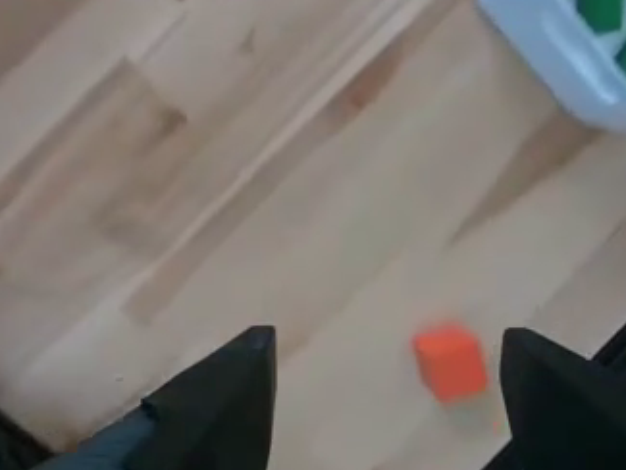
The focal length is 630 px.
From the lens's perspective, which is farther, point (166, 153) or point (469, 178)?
point (469, 178)

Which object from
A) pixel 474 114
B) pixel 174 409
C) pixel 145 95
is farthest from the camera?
pixel 474 114

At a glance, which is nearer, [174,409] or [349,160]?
[174,409]

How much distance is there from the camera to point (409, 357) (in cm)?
36.8

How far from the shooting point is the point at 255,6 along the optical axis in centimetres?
32.6

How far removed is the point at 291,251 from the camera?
0.348m

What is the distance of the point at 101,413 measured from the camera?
0.348 m

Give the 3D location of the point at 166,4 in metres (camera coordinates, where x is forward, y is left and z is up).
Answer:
(0.320, 0.073, 0.116)

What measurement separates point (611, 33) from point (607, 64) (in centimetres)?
9.0

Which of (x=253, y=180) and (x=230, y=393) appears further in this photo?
(x=253, y=180)

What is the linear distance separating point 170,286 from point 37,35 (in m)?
0.141

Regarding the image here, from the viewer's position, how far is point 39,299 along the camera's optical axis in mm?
334

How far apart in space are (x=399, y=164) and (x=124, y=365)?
18.8cm

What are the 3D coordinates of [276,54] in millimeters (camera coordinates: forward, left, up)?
(331, 19, 94)

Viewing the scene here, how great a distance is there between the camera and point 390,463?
377mm

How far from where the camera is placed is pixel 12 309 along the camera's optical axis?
333mm

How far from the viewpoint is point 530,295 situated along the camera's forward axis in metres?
0.372

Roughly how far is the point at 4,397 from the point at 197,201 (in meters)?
0.148

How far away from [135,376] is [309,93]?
182 mm

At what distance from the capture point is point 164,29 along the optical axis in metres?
0.322

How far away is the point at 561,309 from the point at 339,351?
5.50 inches

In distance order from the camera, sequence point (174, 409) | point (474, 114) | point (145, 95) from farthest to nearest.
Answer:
point (474, 114) > point (145, 95) > point (174, 409)

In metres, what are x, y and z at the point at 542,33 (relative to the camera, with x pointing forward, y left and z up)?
(0.305, -0.114, 0.100)
